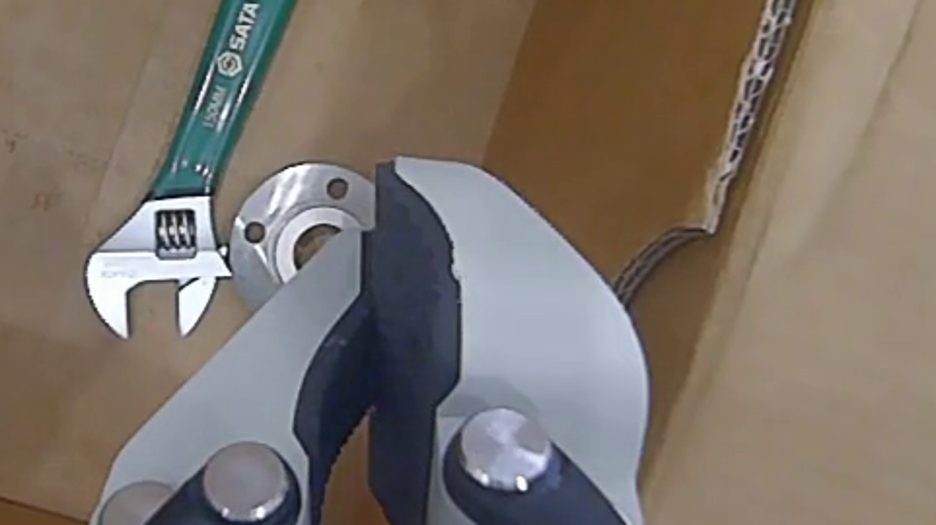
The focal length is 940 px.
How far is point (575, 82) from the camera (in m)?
0.246
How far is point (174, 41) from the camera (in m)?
0.296
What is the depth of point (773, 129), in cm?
16.1
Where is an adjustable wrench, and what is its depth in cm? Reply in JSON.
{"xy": [174, 240], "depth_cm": 29.5}
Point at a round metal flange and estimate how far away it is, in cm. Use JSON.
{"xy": [304, 205], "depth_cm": 30.0}
